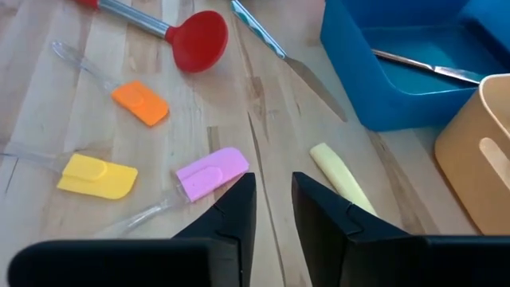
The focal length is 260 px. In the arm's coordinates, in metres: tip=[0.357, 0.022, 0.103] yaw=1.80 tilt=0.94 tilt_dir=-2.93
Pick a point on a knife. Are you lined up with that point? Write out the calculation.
Knife: pixel (298, 64)
Spot straight below the gripper: (263, 244)
Gap right in the picture ≈ 0.046 m
Gap up in the picture ≈ 0.210 m
Picture right, in the arm's axes = (cos(yaw), sin(yaw)) = (cos(1.80), sin(1.80)) = (-0.227, 0.974)
Picture up, in the arm's axes = (-sin(yaw), cos(yaw)) = (-0.974, -0.227)
Move = gap right * picture right + gap up * picture up = 0.046 * (-0.227, 0.974) + 0.210 * (-0.974, -0.227) = (-0.215, -0.003) m
Target = tip + move = (0.357, 0.022) + (-0.215, -0.003) = (0.142, 0.019) m
Length of the move = sqrt((-0.215)^2 + (-0.003)^2) = 0.215 m
Lined up (within 0.02 m)? 0.215 >= 0.02, so no
